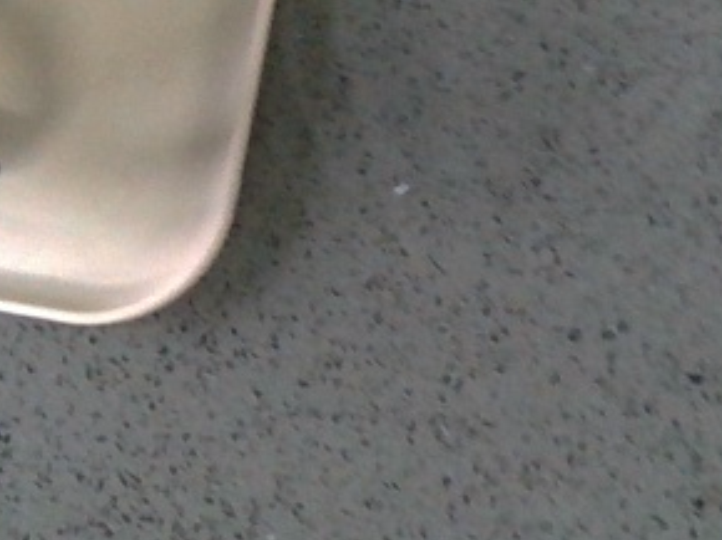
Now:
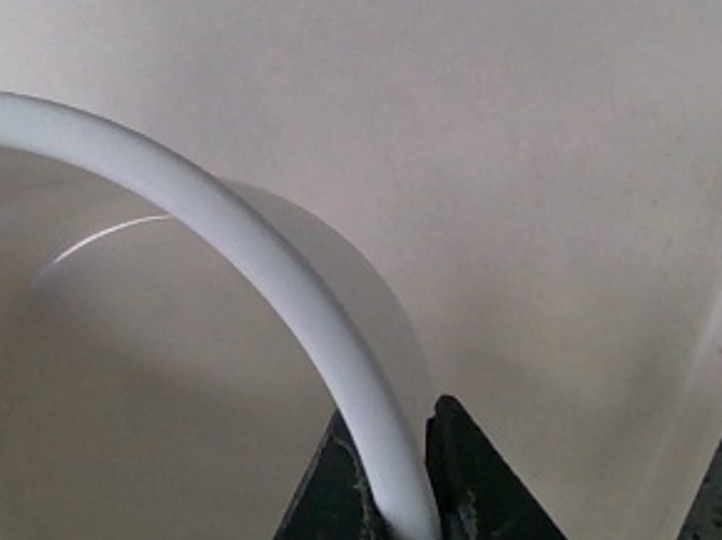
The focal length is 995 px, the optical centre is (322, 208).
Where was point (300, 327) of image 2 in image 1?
moved
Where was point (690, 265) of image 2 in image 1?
out of view
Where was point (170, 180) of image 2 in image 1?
moved
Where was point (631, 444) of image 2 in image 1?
out of view
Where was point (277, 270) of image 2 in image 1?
moved
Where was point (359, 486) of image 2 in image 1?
on the gripper
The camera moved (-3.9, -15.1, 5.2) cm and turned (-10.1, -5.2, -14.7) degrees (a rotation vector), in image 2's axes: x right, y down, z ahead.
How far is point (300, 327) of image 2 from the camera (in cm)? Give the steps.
Match in image 1: it moved, so can't triangulate
Depth: about 8.2 cm
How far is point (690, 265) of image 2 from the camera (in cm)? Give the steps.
Match in image 1: out of view, so can't triangulate
Depth: about 20.0 cm
